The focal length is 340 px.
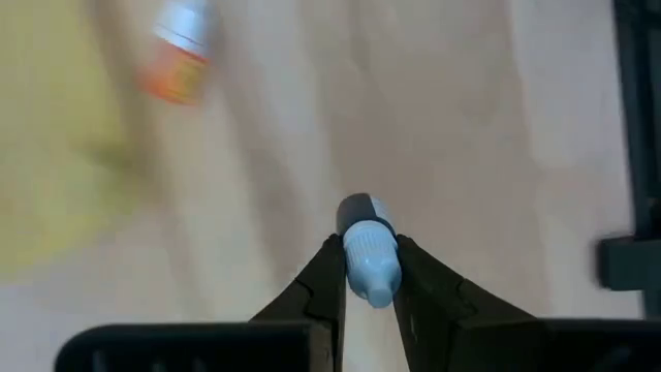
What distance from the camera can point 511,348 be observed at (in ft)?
0.137

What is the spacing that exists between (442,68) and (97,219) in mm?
187

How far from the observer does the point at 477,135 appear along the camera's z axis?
0.514 feet

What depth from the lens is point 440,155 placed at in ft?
0.522

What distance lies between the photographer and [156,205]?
169mm

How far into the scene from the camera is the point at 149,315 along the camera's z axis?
18.1cm

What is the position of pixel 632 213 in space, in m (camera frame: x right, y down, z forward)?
(0.145, 0.011, 0.160)

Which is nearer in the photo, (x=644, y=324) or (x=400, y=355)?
(x=644, y=324)

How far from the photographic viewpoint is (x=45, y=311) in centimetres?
18.4

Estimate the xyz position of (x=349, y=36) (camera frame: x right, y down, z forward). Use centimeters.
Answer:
(0.7, -6.9, 15.1)

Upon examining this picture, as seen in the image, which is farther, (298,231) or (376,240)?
(298,231)

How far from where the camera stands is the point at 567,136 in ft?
0.509

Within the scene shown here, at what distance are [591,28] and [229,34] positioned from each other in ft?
0.529

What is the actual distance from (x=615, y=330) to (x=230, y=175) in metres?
0.154

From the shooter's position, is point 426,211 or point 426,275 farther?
point 426,211

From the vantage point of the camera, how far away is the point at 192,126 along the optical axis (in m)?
0.161

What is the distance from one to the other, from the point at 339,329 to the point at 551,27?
0.521ft

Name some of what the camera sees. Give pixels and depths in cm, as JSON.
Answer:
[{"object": "blue-capped bottle", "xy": [368, 253], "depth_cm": 8.8}]
